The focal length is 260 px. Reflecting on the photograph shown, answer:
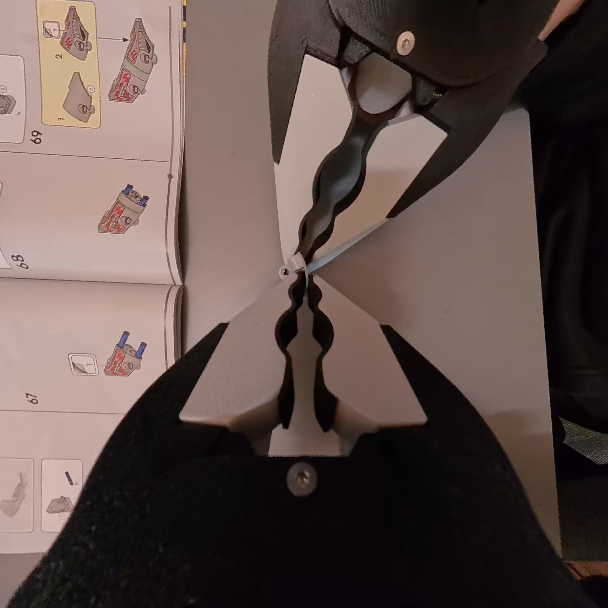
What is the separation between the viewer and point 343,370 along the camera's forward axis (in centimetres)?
7.8

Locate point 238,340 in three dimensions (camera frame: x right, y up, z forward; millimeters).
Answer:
(-23, -13, 89)

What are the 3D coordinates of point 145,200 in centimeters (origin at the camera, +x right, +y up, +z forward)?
(-10.0, 6.6, 16.1)

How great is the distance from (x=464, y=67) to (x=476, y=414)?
0.113 metres

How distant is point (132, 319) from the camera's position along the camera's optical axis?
0.162 meters

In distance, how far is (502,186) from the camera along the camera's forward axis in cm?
18.9

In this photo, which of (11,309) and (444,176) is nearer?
(444,176)

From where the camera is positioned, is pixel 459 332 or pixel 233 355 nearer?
pixel 233 355

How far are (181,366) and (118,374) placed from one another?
5.01 inches

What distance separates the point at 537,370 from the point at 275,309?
0.742ft

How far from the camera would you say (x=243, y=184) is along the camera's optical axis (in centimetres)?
17.5

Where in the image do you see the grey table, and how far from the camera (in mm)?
[230,164], 174 mm

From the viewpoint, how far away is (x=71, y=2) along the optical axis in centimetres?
15.8

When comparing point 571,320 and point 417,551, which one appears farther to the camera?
point 571,320

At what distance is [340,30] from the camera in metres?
0.090

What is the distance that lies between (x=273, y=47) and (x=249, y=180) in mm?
85

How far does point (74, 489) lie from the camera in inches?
7.09

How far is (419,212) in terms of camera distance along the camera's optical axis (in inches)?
7.33

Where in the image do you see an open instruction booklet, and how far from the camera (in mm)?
(92, 197), 159 mm
